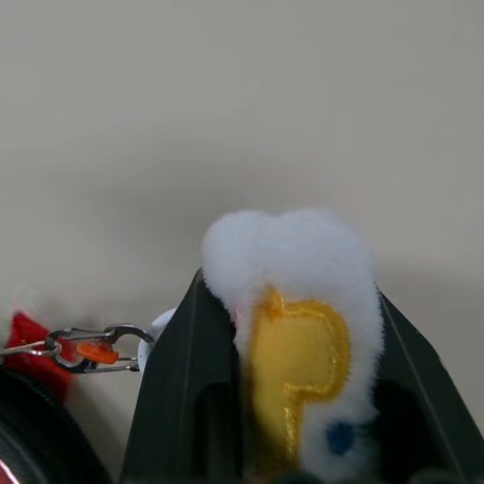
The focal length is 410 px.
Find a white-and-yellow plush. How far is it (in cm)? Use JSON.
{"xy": [291, 274], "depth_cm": 6.7}
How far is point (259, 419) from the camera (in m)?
0.06
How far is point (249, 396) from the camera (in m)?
0.06
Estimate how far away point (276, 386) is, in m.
0.06
